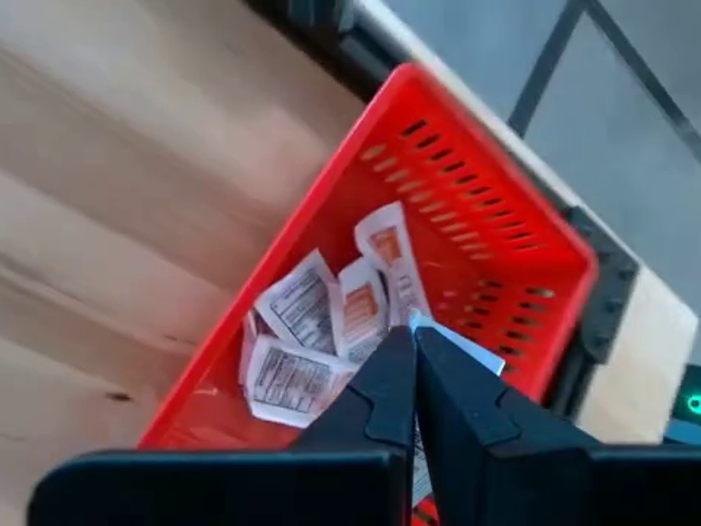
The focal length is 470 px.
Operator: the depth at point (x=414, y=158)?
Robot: 175 millimeters
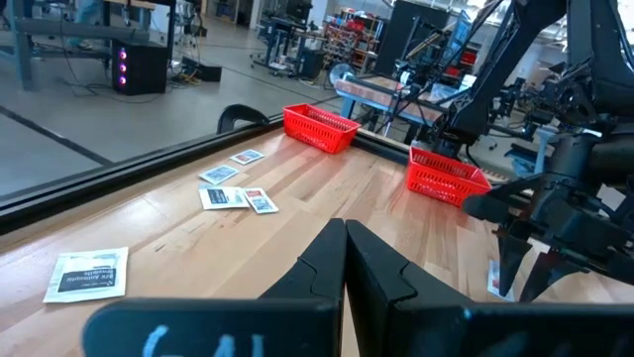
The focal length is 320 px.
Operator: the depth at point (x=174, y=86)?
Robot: 3305 millimeters
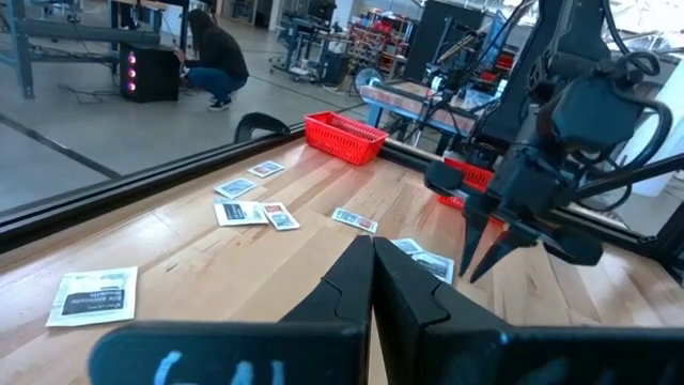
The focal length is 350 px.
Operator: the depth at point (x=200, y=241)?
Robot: 350 millimeters
